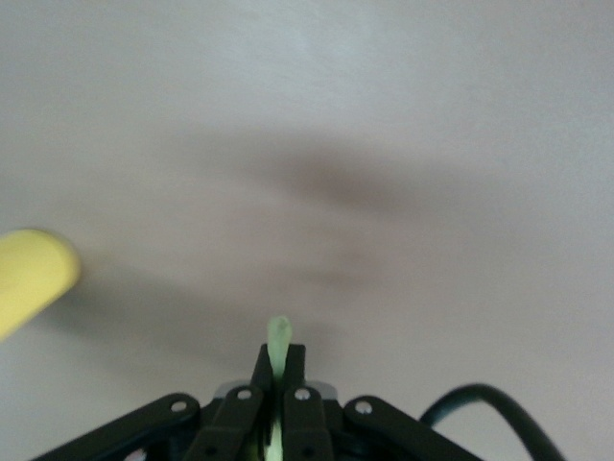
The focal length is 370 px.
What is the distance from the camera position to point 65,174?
0.984 feet

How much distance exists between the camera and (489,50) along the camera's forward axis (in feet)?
0.831

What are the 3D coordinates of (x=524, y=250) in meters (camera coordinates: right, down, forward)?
(0.174, 0.015, 0.299)

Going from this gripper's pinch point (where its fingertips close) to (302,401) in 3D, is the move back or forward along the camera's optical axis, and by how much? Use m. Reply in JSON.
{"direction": "back", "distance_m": 0.050}

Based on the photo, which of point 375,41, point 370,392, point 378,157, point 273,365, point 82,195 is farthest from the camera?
point 370,392

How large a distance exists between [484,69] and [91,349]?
41.5cm

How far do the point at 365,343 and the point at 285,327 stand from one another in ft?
0.627

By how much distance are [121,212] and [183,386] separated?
181mm

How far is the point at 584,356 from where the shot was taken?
328mm

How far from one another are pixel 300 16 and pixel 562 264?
279mm

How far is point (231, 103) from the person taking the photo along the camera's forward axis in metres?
0.274

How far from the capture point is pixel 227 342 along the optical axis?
343 mm

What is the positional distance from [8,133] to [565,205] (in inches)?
17.36

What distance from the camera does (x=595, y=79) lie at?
0.256 meters

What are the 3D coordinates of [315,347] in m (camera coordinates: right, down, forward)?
(0.005, 0.105, 0.339)

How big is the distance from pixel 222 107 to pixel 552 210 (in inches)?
10.46

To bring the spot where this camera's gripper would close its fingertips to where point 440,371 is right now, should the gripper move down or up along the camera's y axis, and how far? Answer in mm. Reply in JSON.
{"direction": "down", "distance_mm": 69}

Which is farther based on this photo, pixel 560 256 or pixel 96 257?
pixel 96 257

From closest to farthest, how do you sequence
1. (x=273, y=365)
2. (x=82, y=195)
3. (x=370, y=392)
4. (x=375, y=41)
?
(x=273, y=365)
(x=375, y=41)
(x=82, y=195)
(x=370, y=392)

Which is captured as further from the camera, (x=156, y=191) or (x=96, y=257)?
(x=96, y=257)

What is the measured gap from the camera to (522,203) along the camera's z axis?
0.286 m

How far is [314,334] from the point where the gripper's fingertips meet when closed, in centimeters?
17.5

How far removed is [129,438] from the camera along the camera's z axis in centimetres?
9.6

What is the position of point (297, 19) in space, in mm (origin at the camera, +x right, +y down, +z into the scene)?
(-8, -146, 254)

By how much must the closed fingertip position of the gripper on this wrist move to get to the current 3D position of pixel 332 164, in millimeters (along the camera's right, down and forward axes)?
(28, -111, 121)

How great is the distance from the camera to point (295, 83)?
267 mm
